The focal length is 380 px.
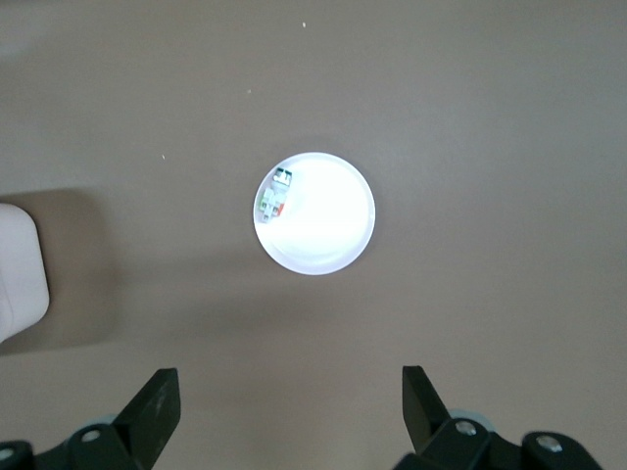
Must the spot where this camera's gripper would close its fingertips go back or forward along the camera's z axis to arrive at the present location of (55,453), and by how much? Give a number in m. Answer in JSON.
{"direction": "back", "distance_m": 0.060}

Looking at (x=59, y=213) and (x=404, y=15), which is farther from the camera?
(x=59, y=213)

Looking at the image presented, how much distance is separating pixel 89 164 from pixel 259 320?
1.193 feet

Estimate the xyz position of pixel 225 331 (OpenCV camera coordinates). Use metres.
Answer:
(-0.145, 0.154, 0.613)

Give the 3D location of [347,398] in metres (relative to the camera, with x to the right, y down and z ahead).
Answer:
(0.052, 0.265, 0.619)

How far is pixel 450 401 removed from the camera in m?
0.62

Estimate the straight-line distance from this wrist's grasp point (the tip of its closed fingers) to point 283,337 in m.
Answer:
0.46

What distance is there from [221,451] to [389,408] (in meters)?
0.29

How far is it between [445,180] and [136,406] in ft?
1.80

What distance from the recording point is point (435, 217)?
1.933ft

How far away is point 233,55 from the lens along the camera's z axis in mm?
573

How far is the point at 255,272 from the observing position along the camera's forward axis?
60.3 cm

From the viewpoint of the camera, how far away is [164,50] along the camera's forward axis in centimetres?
57.4

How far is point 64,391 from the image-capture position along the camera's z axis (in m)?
0.63

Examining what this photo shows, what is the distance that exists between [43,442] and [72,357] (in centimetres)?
15.9

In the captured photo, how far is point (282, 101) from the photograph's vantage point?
1.896 ft

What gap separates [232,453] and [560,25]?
849 millimetres

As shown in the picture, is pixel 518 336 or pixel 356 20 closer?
pixel 356 20

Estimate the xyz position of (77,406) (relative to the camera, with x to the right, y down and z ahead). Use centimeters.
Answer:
(-39.9, 28.6, 63.0)

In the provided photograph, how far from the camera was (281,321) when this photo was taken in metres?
0.61

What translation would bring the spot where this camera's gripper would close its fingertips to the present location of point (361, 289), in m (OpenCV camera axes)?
(0.084, 0.024, 0.438)

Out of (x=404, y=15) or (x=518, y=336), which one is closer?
(x=404, y=15)

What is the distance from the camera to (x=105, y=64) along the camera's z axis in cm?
57.8

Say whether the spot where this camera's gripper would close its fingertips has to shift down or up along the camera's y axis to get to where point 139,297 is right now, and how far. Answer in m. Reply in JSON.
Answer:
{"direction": "down", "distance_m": 0.038}

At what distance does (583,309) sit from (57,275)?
0.85m
